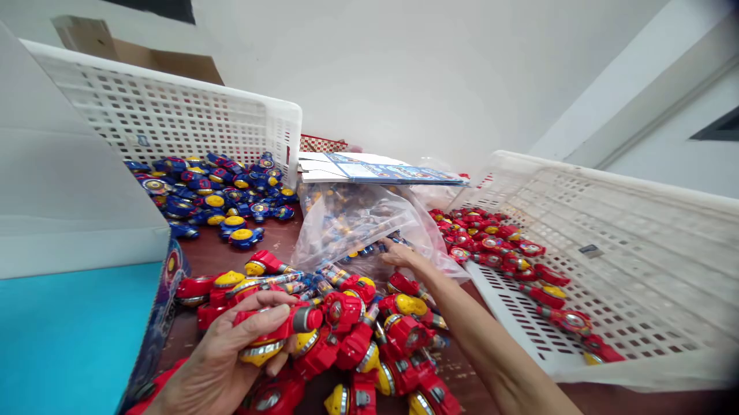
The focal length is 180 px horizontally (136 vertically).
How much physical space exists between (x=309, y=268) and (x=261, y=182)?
0.41 meters

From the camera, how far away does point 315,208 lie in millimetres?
470

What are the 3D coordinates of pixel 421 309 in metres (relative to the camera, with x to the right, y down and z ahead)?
(0.115, 0.257, 0.344)

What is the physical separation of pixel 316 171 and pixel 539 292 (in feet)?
2.38

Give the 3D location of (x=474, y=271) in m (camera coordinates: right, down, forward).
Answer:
(0.338, 0.254, 0.537)

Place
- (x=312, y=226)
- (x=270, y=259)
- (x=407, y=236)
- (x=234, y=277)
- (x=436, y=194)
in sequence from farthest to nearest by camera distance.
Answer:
(x=436, y=194)
(x=407, y=236)
(x=312, y=226)
(x=270, y=259)
(x=234, y=277)

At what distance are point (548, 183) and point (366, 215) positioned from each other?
0.62 metres

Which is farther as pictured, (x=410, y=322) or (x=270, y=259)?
(x=270, y=259)

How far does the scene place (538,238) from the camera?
576 mm

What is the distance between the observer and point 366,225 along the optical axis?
0.47m

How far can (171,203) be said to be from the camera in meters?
0.44

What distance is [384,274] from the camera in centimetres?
48.8

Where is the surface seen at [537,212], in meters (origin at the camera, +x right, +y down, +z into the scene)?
(0.584, 0.024, 0.596)

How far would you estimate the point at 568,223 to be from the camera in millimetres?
514

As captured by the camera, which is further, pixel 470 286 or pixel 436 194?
pixel 436 194

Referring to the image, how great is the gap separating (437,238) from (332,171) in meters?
0.39

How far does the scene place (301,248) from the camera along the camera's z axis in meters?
0.42

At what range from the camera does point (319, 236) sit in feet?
1.47

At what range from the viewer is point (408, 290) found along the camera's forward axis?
39.8 centimetres

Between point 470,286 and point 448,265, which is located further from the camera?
point 470,286

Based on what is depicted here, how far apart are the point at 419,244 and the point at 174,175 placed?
748 mm

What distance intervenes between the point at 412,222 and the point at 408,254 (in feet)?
0.35

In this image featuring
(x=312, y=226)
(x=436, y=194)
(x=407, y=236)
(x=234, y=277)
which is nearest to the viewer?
(x=234, y=277)
